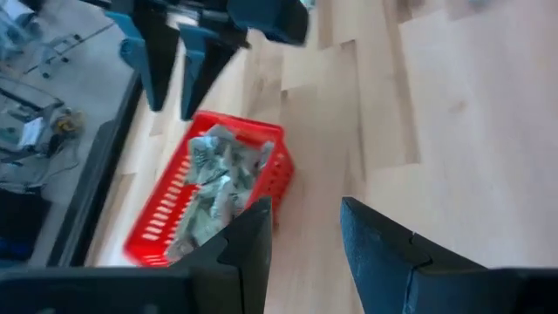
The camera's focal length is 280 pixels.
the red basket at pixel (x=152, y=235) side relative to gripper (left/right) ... Left.
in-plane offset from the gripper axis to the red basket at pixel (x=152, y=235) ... Left 0.133 m; down 0.103 m.
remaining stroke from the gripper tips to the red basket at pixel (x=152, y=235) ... 0.129 m.
